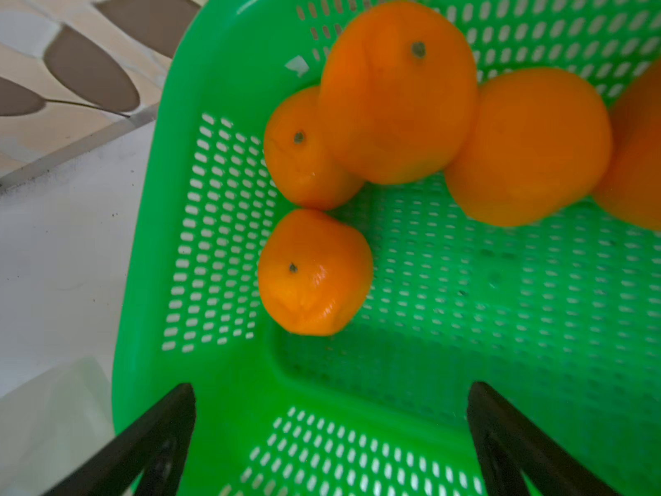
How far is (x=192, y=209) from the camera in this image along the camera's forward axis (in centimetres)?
16.3

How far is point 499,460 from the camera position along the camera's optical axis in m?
0.084

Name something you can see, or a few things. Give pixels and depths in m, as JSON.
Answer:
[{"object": "oranges", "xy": [398, 94], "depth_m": 0.122}, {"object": "green basket", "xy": [525, 301], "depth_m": 0.172}]

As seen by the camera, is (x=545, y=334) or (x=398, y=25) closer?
(x=398, y=25)

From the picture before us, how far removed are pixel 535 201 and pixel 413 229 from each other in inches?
2.88

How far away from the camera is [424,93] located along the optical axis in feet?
0.398

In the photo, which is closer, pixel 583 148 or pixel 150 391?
pixel 583 148

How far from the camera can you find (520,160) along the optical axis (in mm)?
132

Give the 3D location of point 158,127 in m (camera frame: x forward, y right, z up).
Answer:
(0.151, -0.095, 0.063)

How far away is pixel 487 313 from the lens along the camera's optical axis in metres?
0.178

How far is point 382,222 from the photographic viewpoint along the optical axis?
0.665 ft

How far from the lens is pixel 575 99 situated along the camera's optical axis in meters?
0.122

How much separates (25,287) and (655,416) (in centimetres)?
58.3

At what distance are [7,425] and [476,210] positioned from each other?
53.6cm

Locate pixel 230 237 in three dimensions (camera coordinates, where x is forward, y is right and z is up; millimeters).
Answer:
(184, -66, 6)

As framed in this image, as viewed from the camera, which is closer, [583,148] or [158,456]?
[158,456]

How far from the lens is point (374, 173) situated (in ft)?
0.476

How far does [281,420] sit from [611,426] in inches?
7.43
